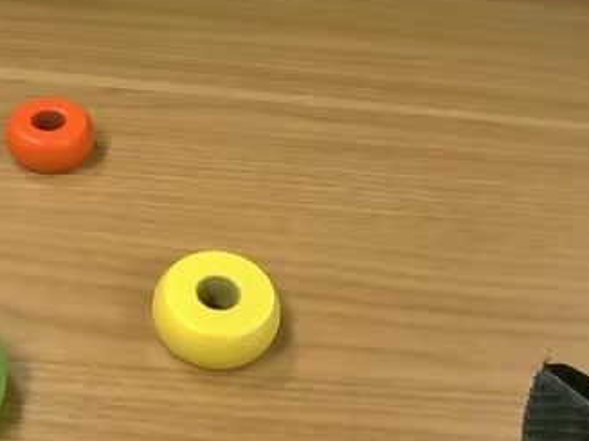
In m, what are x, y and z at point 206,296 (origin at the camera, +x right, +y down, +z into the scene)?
(-0.035, 0.029, 0.277)

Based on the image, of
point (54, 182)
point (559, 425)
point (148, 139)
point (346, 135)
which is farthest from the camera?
point (346, 135)

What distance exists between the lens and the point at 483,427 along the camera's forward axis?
277 millimetres

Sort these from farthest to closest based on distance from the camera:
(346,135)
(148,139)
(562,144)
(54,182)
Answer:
1. (562,144)
2. (346,135)
3. (148,139)
4. (54,182)

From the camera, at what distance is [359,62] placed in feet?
1.525

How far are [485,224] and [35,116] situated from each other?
0.229 metres

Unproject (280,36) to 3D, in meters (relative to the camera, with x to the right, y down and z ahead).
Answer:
(-0.010, -0.125, 0.470)

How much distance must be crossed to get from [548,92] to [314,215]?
0.715ft

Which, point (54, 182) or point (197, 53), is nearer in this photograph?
point (54, 182)

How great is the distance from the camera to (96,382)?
25.4 cm

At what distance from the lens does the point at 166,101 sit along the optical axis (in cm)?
39.2

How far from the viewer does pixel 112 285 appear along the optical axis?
28.8 centimetres

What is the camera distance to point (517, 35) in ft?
1.756

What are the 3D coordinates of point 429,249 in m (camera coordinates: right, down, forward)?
(0.062, 0.013, 0.343)

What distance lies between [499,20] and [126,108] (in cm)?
31.3

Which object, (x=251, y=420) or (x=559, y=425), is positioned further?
(x=251, y=420)

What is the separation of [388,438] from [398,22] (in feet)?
1.112

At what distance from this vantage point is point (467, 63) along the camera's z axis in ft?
1.599

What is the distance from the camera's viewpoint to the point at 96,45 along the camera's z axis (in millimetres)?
423

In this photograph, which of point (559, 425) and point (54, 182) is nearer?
point (559, 425)

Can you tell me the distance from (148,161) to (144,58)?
102 mm

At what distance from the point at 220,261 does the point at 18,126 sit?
0.125m

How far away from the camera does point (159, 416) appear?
251 millimetres
